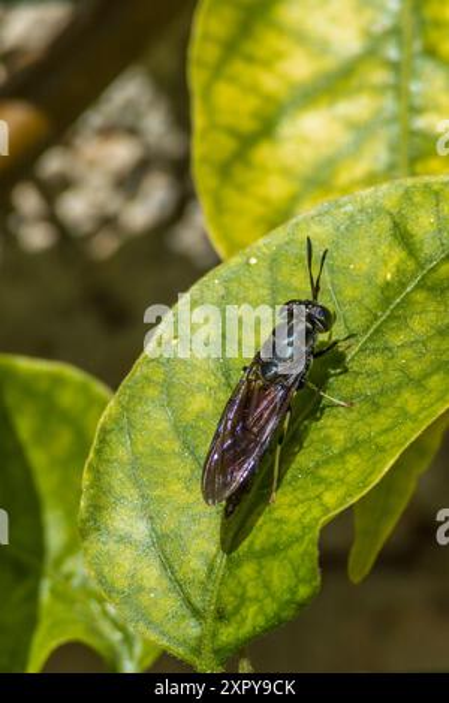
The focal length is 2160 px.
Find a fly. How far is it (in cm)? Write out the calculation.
Pixel: (265, 400)
Edge pixels: (214, 504), (325, 250)
Size in pixels = √((325 − 214)² + (504 − 250)²) = 277 px
Actual size ≈ 2.0 cm
Distance from the camera = focal length × actual size / size in pixels = 2160 × 2.0 / 277 = 15.6 cm
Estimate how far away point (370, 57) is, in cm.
16.6
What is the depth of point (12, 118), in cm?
19.3
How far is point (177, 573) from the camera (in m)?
0.148
